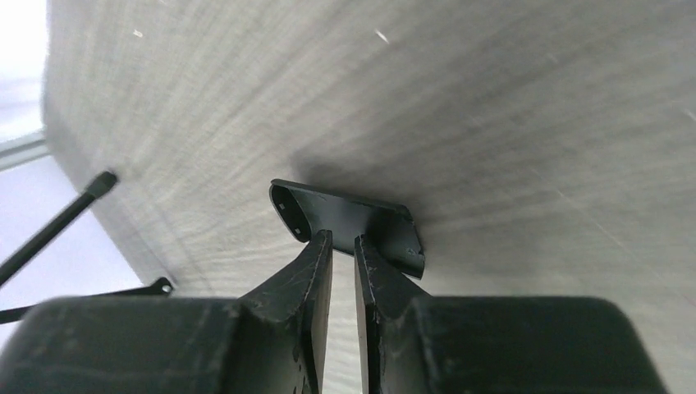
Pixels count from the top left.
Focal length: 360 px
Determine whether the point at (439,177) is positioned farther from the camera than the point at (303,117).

Nope.

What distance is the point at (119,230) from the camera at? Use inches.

17.4 inches.

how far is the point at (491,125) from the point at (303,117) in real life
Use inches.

2.9 inches.

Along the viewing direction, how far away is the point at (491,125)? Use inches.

3.7 inches.

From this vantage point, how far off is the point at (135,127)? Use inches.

9.9 inches.

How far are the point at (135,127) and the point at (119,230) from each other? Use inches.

9.8 inches.

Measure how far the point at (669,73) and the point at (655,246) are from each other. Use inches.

1.6 inches.

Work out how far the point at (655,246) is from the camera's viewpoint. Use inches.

3.3 inches.

